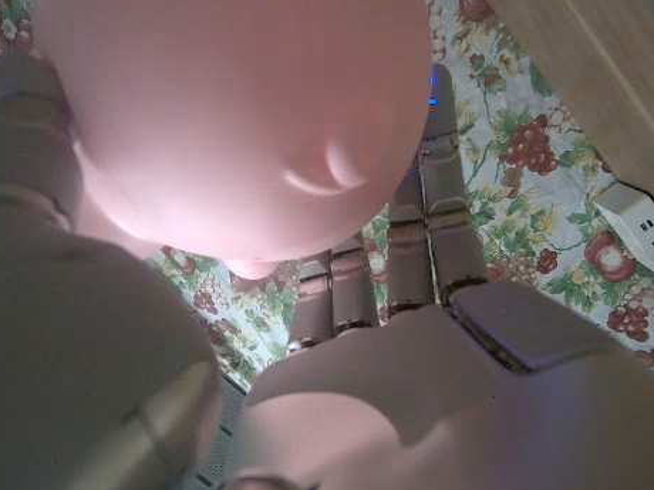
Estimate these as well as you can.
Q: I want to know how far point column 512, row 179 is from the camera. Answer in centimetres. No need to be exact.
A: The camera is 53 centimetres from point column 512, row 179.
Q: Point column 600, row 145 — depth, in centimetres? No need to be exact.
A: Approximately 47 centimetres.
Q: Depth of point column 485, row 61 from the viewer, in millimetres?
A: That's 473 millimetres.
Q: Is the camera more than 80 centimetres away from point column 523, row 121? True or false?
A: False
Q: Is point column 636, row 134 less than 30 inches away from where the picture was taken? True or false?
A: True
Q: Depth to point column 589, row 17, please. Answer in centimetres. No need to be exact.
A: Its depth is about 29 centimetres.
